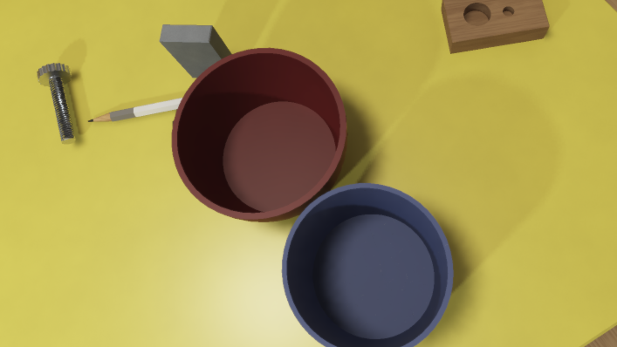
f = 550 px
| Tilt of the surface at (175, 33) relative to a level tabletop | 0° |
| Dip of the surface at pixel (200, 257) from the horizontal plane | 0° |
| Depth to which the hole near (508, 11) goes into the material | 0.7 centimetres |
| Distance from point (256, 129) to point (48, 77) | 20.0 centimetres |
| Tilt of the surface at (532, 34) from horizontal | 90° |
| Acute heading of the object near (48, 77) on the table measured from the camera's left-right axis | 70° |
